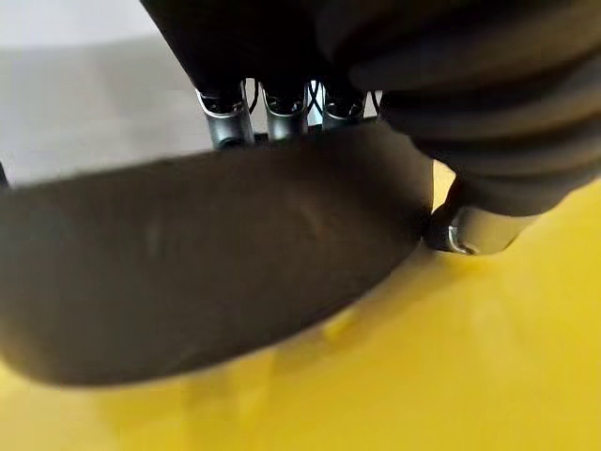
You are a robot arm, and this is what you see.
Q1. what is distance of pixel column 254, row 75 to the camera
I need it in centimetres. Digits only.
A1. 9.3

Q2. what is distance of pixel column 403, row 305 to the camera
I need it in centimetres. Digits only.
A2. 13.8

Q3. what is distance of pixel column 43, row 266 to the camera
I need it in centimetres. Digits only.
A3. 6.5

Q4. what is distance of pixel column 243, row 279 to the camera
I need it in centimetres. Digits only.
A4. 8.1

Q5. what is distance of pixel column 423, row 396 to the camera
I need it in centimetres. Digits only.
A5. 11.1

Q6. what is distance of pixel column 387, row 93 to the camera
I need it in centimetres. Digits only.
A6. 6.2

